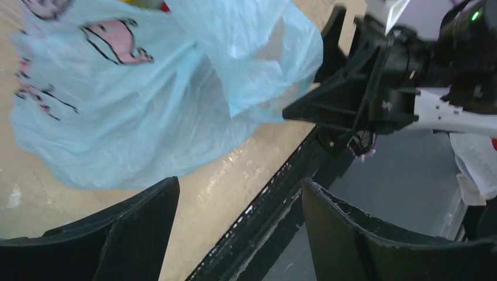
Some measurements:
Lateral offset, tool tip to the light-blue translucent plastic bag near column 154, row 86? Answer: The side-to-side move that centers the gripper on the light-blue translucent plastic bag near column 154, row 86 is 80mm to the left.
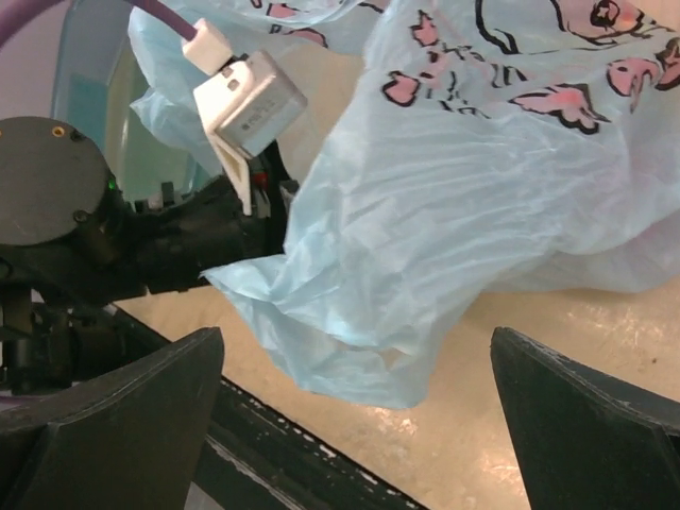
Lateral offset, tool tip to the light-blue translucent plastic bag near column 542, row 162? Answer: The side-to-side move that centers the gripper on the light-blue translucent plastic bag near column 542, row 162 is 88mm to the right.
